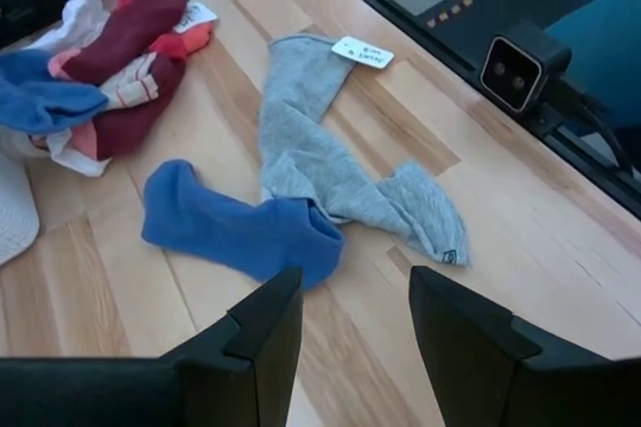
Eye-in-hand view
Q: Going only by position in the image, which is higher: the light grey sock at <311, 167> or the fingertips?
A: The light grey sock at <311, 167>
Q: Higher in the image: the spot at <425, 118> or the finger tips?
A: The spot at <425, 118>
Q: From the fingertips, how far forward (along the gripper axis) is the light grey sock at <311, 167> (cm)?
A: Approximately 17.5 cm
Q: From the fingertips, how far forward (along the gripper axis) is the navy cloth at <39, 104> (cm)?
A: Approximately 18.3 cm
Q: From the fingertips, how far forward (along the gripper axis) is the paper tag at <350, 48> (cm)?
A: Approximately 27.2 cm
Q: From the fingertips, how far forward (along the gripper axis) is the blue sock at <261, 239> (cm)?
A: Approximately 13.6 cm
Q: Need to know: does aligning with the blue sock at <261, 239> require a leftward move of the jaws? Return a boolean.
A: True
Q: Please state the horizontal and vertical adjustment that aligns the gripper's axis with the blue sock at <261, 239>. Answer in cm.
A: 5.2 cm left / 4.4 cm down
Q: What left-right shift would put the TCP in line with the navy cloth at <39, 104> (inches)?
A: 8.4 in left
